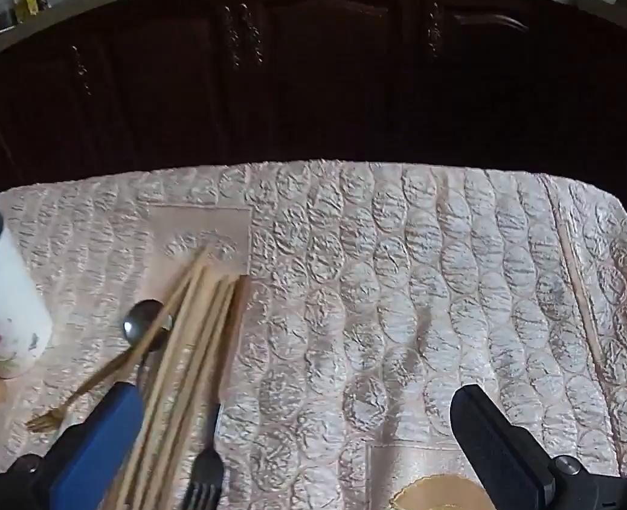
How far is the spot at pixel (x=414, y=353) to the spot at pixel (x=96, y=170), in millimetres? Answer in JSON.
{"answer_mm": 1057}
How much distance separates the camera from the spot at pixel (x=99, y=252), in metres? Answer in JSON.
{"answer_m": 0.335}
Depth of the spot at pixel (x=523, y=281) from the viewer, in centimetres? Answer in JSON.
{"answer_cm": 27.5}
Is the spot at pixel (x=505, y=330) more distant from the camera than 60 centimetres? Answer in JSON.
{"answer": false}
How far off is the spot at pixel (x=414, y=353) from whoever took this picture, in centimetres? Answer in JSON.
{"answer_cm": 25.3}
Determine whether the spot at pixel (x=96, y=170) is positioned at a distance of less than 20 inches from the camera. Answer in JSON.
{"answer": false}
